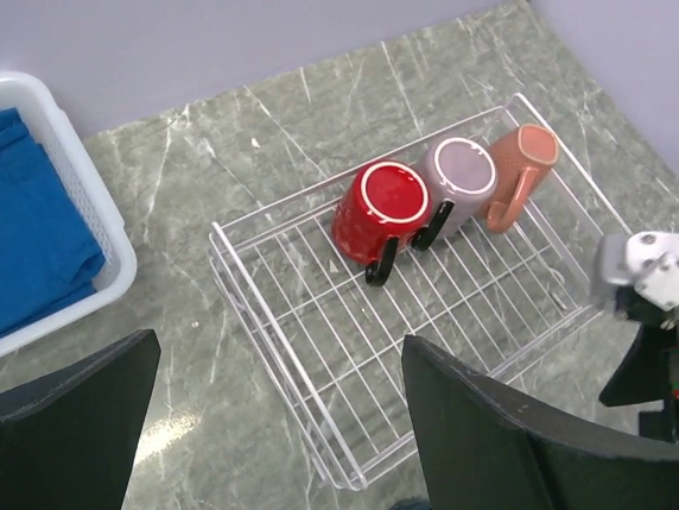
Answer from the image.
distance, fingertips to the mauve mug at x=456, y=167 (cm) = 41
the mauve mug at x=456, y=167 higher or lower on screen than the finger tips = higher
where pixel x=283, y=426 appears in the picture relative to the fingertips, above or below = below
